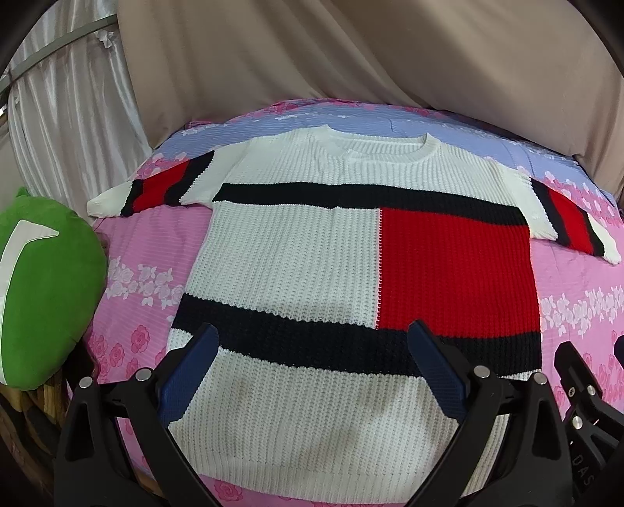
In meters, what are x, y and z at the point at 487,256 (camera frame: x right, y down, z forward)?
(0.215, 0.001, 0.238)

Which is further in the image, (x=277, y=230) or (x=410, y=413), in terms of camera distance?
(x=277, y=230)

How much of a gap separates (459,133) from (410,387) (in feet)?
1.78

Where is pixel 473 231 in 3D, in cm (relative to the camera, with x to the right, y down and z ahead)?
(20.9, -3.2, 26.1)

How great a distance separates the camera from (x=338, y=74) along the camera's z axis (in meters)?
0.49

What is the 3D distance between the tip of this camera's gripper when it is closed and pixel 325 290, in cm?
11.2

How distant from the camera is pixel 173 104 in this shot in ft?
1.69

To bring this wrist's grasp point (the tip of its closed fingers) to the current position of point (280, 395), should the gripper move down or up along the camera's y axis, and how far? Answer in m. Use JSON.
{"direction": "down", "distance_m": 0.091}

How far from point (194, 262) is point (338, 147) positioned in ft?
0.97

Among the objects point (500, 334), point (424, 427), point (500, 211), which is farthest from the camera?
point (500, 211)

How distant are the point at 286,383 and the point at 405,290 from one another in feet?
0.48

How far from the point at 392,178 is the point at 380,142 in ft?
0.36

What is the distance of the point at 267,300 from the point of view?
24.3 centimetres

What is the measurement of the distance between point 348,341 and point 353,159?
0.28m

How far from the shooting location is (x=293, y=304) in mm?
238

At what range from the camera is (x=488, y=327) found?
19.4 cm

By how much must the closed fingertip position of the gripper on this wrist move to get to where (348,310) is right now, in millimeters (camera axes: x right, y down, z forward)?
(35, 18, 97)

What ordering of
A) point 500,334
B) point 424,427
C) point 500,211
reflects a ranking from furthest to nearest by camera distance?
1. point 500,211
2. point 500,334
3. point 424,427

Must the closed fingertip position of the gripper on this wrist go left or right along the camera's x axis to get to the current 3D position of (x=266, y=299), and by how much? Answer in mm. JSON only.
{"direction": "left", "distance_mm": 47}

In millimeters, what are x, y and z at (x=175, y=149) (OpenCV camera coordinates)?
(-359, -279, 513)

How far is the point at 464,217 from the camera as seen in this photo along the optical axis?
0.896 feet

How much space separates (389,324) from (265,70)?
653 millimetres

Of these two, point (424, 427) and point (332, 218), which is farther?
point (332, 218)

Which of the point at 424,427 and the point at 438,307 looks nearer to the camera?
the point at 424,427

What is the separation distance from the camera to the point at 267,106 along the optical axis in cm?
60.0

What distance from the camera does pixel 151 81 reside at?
0.41 m

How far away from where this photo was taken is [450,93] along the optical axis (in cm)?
41.7
